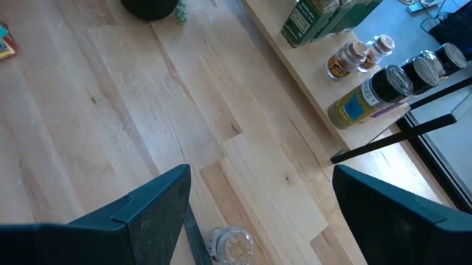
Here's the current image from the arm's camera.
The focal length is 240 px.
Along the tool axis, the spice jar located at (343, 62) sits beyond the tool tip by 29 cm.
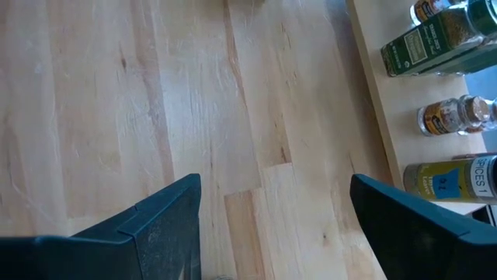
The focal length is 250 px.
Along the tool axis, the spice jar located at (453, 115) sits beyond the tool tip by 19 cm.
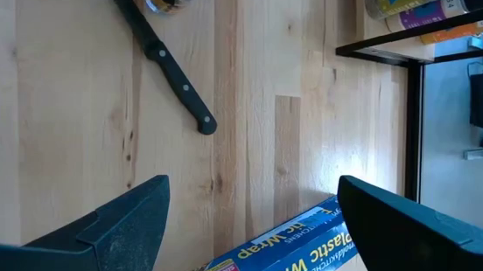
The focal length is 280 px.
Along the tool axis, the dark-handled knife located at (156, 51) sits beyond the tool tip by 18 cm.
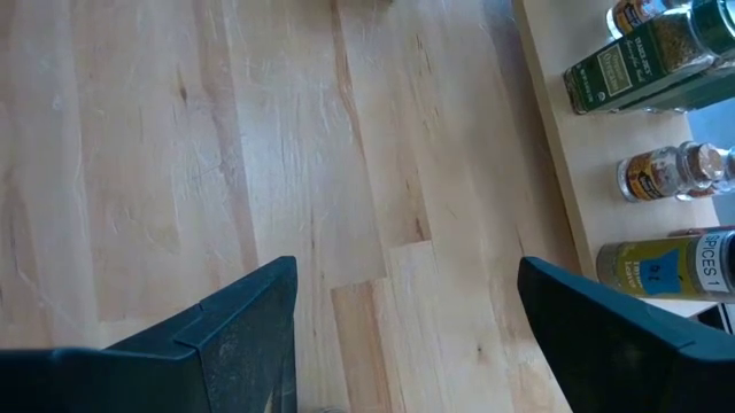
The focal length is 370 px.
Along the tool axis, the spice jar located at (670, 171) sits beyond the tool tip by 19 cm.
